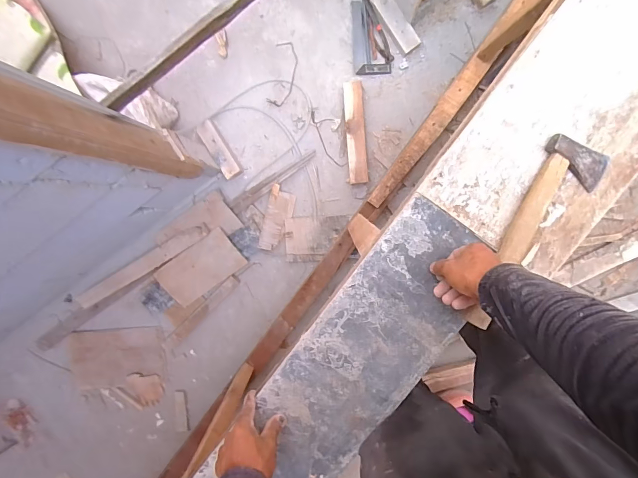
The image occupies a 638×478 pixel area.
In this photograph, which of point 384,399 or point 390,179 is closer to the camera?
point 384,399

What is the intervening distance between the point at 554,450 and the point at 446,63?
1095mm

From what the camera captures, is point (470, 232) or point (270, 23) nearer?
point (470, 232)

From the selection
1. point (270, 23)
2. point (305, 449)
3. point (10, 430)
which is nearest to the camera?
point (305, 449)

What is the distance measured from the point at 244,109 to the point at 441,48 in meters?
0.667

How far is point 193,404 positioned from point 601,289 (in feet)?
4.882

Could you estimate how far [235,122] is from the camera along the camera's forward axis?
1181 millimetres

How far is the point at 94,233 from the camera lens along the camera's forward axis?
3.335ft

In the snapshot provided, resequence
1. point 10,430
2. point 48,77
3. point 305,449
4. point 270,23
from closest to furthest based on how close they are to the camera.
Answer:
point 305,449, point 48,77, point 270,23, point 10,430

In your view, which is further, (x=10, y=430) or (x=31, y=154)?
(x=10, y=430)

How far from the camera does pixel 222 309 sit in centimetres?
127.3

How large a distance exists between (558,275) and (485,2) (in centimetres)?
88.1

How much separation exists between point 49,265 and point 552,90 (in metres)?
1.271

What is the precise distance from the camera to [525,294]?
375mm

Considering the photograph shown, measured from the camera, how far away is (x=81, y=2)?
3.884ft

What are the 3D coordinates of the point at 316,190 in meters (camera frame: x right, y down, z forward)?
(-0.009, -0.165, 1.194)

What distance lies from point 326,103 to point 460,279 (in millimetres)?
863

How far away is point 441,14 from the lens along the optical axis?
1148 mm

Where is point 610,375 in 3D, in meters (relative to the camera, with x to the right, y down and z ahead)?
(0.221, 0.103, 0.268)

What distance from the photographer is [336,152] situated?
1.174m

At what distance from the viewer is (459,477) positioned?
40.4cm

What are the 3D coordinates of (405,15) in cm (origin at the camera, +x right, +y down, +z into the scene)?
(26.2, -68.2, 107.5)

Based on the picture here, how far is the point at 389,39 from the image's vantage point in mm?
1107
